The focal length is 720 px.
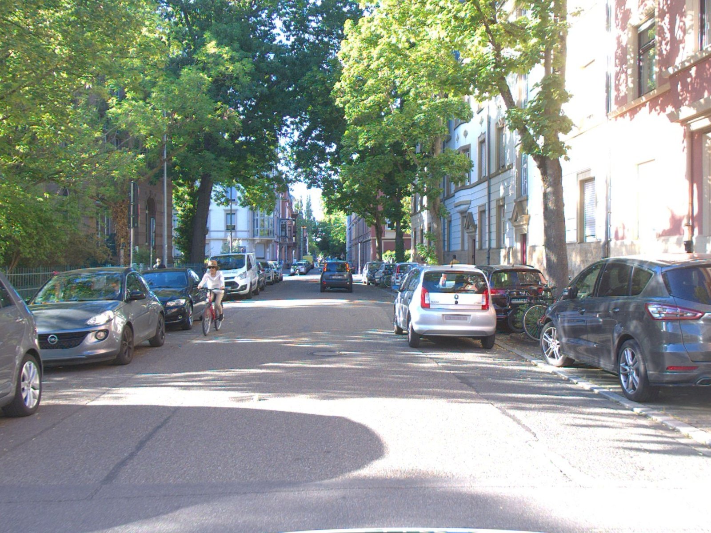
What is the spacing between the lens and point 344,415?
7265 mm

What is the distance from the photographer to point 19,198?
57.4ft

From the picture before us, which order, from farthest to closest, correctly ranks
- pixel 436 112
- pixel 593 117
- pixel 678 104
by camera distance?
pixel 436 112 → pixel 593 117 → pixel 678 104

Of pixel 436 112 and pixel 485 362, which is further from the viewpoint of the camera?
pixel 436 112

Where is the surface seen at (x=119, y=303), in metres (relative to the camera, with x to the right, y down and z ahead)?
(-3.65, 0.54, 11.28)

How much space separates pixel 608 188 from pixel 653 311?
11.2 m

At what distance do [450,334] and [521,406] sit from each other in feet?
17.0

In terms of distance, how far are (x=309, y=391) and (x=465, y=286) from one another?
210 inches

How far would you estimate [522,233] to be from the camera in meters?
27.1

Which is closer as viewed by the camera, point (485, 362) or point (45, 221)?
point (485, 362)

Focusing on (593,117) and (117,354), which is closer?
(117,354)

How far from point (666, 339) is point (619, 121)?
11424 millimetres

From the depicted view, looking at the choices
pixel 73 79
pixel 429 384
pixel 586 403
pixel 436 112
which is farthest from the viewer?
pixel 436 112

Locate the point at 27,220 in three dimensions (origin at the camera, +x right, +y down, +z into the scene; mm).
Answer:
(-7824, -1060, 17446)

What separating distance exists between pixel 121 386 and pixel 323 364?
2.90 meters

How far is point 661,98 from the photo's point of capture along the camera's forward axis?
15.5 metres

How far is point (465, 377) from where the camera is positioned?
389 inches

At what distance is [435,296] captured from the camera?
43.0 ft

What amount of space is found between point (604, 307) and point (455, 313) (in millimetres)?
4077

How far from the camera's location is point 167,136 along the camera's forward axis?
1387 inches

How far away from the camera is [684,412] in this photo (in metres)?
7.52

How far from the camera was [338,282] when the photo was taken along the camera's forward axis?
35232 millimetres

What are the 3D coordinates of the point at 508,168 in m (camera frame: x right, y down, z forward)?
(6.12, -3.74, 28.41)
